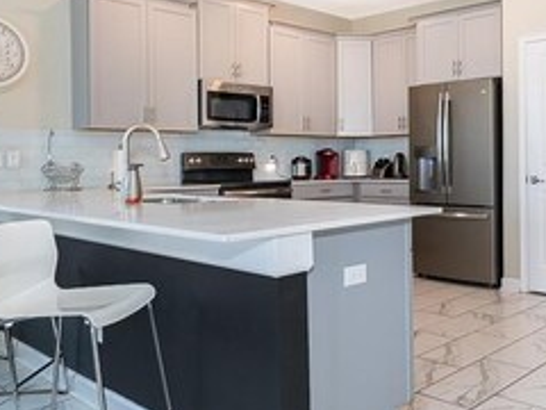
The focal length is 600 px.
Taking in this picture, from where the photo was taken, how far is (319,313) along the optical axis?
2.17 m

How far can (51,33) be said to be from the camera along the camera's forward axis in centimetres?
500

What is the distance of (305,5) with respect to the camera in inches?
257

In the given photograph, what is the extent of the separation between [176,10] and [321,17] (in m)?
2.03

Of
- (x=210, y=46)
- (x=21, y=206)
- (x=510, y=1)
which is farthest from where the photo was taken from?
(x=210, y=46)

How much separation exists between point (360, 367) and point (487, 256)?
2955 millimetres

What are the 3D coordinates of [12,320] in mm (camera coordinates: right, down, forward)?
(-775, 349, 2135)

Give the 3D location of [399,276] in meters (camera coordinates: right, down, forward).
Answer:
(0.54, 0.29, 2.43)

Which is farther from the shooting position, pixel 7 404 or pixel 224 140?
pixel 224 140

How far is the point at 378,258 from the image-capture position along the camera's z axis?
2360 mm

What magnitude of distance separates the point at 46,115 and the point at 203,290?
324 centimetres

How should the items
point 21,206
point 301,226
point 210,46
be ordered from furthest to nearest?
point 210,46
point 21,206
point 301,226

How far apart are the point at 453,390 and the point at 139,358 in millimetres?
1451

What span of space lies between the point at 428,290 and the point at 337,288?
10.1 feet

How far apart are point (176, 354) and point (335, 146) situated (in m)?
4.85

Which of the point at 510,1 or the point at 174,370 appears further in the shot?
the point at 510,1

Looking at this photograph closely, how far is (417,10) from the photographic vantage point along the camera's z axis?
20.3ft

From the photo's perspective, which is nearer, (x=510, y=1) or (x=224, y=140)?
(x=510, y=1)

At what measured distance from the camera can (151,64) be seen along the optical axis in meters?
5.22

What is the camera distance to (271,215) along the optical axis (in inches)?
91.4

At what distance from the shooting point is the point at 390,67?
6419 mm

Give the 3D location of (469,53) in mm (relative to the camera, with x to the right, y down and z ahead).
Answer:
(1880, -1437, 5287)

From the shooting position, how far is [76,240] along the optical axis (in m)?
3.17
